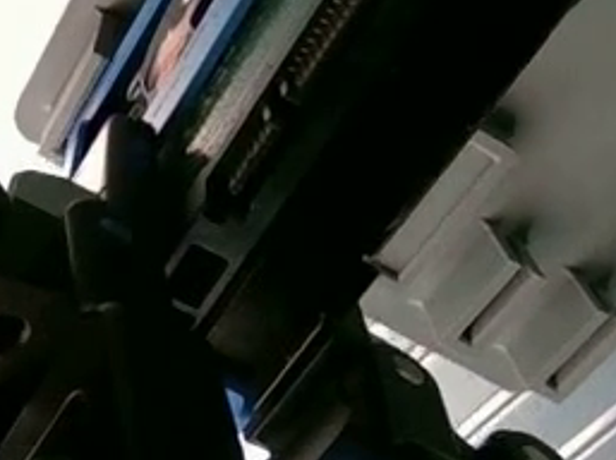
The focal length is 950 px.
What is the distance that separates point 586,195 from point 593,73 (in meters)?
0.040

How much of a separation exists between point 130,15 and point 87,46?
0.61 inches

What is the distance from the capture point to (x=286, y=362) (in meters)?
0.137

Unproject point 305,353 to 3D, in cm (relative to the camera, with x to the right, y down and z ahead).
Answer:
(-0.1, 1.8, 13.7)

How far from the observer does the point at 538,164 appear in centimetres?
31.1

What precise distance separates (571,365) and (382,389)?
21.7 cm

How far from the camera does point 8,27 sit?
0.904 feet

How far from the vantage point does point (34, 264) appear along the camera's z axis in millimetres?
111

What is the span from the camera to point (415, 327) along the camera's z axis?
1.085 feet

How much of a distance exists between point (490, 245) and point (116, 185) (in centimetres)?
19.2

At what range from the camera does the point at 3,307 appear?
106 millimetres

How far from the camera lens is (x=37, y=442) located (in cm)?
9.8

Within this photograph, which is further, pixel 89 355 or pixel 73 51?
pixel 73 51

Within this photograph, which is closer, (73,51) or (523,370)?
(73,51)

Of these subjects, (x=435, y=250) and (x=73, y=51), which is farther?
(x=435, y=250)

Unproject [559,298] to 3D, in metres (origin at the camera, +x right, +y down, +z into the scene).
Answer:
(0.080, 0.023, 0.328)

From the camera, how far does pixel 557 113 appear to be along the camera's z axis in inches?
11.98

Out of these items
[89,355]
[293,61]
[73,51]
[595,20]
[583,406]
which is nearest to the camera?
[89,355]

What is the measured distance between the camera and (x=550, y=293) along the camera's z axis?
331mm

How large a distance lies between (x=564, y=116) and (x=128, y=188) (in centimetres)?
19.6

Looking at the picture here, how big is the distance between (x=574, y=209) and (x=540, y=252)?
0.017m

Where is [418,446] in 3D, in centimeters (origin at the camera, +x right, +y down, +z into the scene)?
(1.2, 2.4, 10.9)

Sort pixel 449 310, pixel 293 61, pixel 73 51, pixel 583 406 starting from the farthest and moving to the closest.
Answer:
1. pixel 583 406
2. pixel 449 310
3. pixel 73 51
4. pixel 293 61
